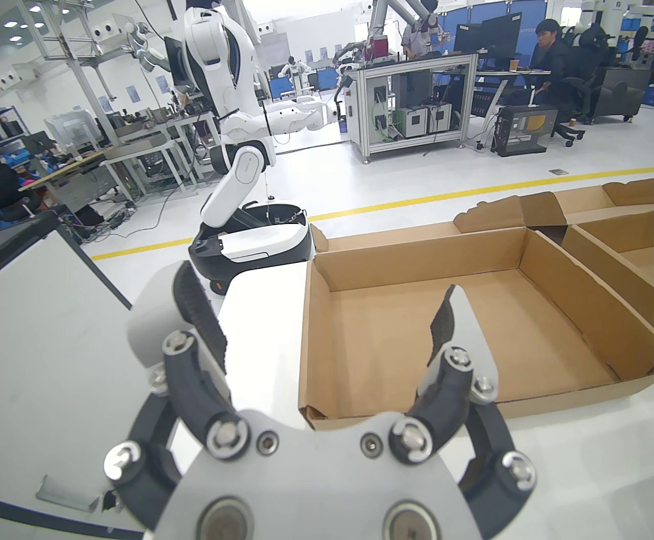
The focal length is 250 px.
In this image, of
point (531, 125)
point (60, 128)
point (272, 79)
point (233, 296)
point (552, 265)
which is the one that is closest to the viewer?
point (552, 265)

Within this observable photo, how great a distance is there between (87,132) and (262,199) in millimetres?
3077

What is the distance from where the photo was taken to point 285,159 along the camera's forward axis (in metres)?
3.421

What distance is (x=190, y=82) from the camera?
0.950m

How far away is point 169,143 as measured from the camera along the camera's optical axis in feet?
9.257

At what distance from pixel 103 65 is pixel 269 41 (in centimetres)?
295.7

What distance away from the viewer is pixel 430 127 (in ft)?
8.933

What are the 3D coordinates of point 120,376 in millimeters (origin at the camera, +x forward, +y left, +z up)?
(459, 390, -202)

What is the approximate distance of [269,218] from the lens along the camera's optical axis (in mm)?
1611

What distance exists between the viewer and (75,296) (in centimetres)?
40.4

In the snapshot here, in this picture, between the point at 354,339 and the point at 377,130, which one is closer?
the point at 354,339

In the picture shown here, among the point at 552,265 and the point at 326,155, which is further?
the point at 326,155

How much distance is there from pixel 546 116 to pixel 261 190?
3.036 metres

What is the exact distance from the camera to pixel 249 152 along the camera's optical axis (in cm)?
115.7

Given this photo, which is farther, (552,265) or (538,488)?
(552,265)

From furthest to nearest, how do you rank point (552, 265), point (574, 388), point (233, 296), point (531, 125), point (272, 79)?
1. point (272, 79)
2. point (531, 125)
3. point (233, 296)
4. point (552, 265)
5. point (574, 388)

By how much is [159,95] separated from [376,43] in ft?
12.562

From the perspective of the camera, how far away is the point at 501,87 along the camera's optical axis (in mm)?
2299

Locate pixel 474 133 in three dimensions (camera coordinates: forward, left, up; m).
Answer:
(2.862, -1.900, 1.704)

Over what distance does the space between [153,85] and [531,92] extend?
556.5 centimetres

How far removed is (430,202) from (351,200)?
0.674m

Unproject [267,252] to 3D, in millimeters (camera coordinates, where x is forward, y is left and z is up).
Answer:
(1301, 273, 113)

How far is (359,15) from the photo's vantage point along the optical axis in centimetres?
387.1
